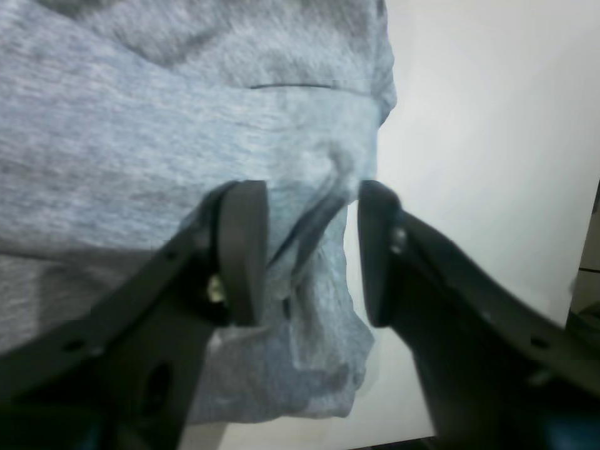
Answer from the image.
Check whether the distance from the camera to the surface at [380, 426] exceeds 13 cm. yes
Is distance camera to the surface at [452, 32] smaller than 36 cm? yes
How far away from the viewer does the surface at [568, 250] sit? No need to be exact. 29 cm
